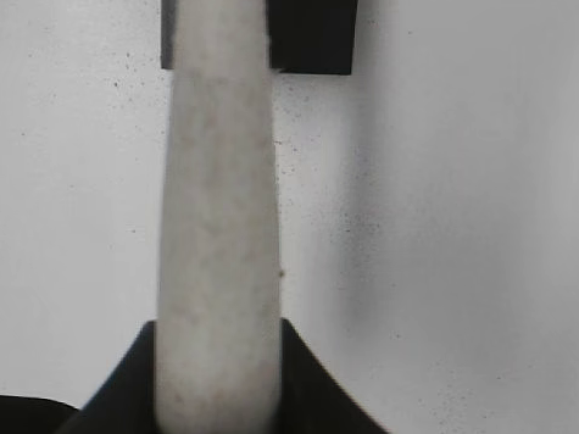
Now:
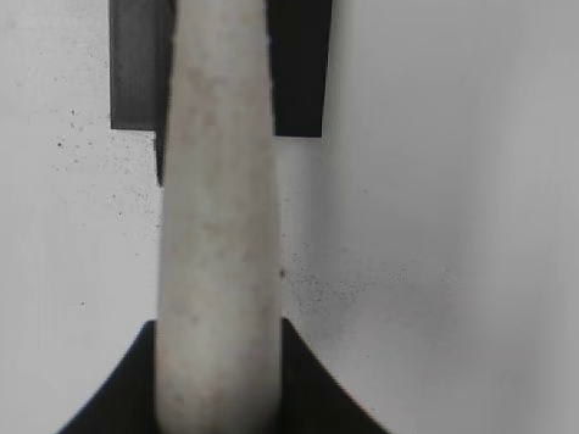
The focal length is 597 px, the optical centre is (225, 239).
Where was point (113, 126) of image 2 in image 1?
[163, 66]
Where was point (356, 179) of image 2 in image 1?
[383, 116]
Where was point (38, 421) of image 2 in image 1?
[91, 339]
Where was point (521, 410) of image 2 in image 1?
[541, 341]
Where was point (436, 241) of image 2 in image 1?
[459, 176]
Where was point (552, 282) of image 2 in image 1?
[571, 215]
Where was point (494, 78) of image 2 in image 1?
[514, 19]
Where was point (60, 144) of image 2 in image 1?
[116, 84]
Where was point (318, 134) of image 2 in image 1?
[348, 73]
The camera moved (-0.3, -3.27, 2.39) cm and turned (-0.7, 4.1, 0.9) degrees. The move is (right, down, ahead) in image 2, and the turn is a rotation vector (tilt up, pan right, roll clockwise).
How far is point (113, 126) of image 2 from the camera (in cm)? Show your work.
Same point in image 1: (163, 66)
Lens distortion: small
With the camera's turn undone = (163, 66) rotated by (0.7, -4.1, -0.9) degrees = (116, 58)
Shift in y = 58 - 126 = -68 px
Pixels from centre = 58 - 239 = -181 px
Depth = (focal length * move down - pixels from centre * move ahead) / shift = (597 * (-3.27) - (-181) * 2.39) / (-68) = (-1952.19 - (-432.59)) / (-68) = -1519.6 / (-68) = 22.3 cm
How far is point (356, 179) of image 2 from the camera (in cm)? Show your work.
Same point in image 1: (383, 116)
Lens distortion: small
With the camera's turn undone = (383, 116) rotated by (0.7, -4.1, -0.9) degrees = (336, 108)
Shift in y = 108 - 179 = -71 px
Pixels from centre = 108 - 239 = -131 px
Depth = (focal length * move down - pixels from centre * move ahead) / shift = (597 * (-3.27) - (-131) * 2.39) / (-71) = (-1952.19 - (-313.09)) / (-71) = -1639.1 / (-71) = 23.1 cm
